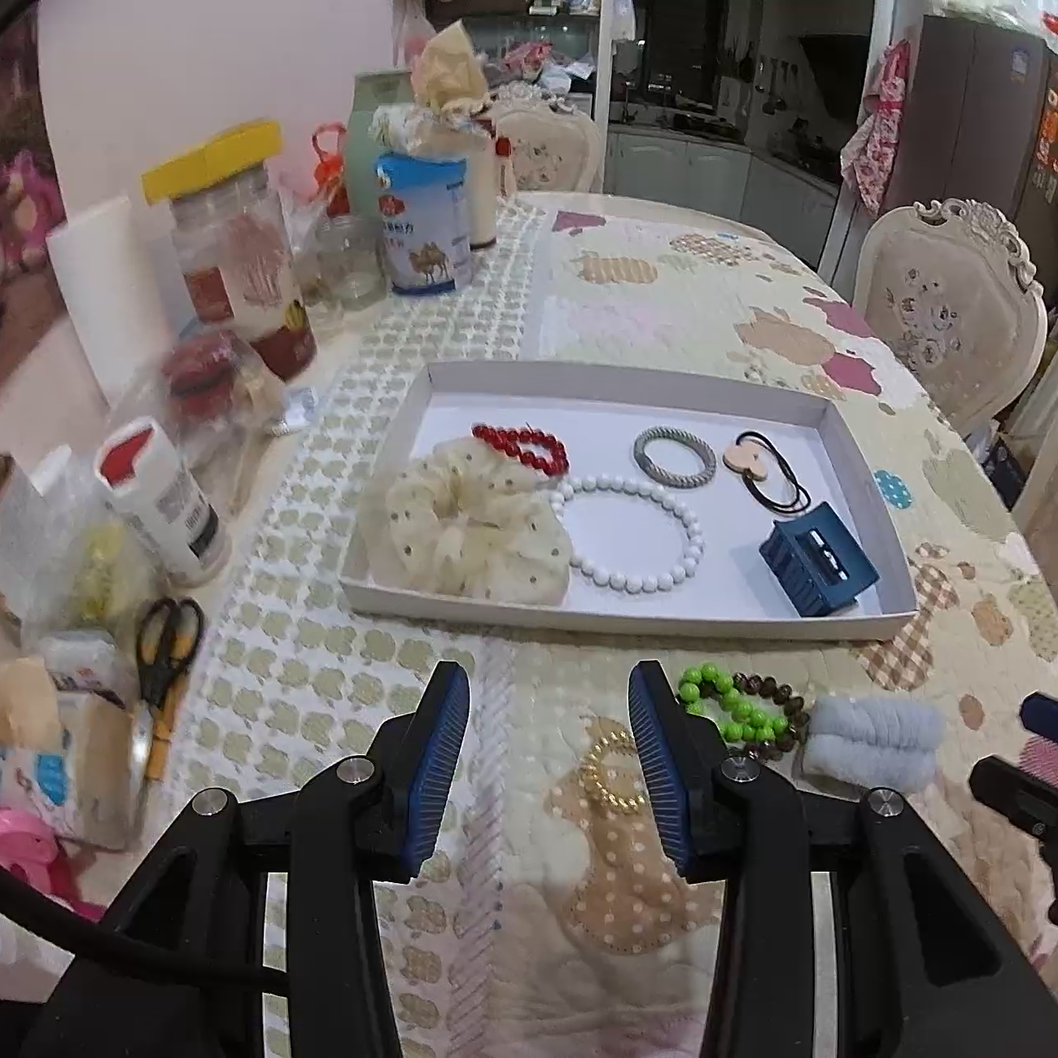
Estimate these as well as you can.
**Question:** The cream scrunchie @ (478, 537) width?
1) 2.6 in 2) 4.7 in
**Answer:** 2)

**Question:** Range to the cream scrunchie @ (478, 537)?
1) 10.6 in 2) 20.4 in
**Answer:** 1)

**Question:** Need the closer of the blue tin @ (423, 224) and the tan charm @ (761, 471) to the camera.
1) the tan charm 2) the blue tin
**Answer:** 1)

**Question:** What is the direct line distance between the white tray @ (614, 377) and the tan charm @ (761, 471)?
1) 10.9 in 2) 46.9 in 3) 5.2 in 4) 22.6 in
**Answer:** 3)

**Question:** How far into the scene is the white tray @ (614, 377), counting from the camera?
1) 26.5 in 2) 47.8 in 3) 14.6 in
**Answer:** 3)

